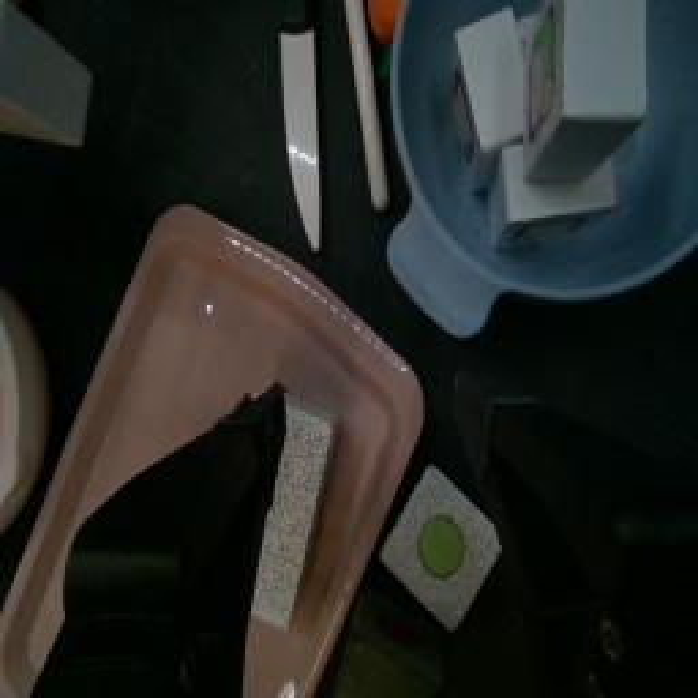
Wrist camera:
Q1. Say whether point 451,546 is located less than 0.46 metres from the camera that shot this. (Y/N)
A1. Y

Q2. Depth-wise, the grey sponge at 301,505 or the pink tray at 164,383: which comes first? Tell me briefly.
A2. Should be the grey sponge.

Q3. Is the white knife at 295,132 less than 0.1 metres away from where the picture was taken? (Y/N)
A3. N

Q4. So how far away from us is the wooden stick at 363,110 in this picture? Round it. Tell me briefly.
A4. Roughly 0.22 metres.

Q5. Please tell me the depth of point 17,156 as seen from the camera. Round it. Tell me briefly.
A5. 0.27 metres, roughly.

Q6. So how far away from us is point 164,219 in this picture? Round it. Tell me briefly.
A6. Maybe 0.23 metres.

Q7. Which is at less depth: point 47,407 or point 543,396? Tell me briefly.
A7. Point 543,396, I think.

